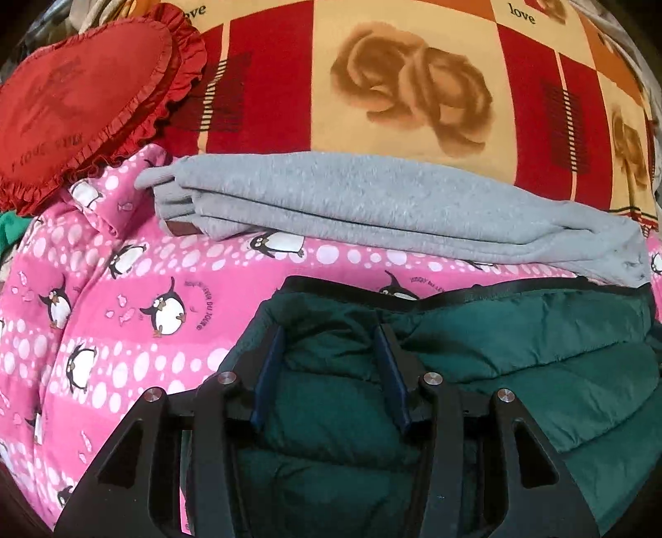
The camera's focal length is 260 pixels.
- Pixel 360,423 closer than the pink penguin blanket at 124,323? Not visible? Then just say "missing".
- yes
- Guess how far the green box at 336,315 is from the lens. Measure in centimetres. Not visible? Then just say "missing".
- missing
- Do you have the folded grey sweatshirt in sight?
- yes
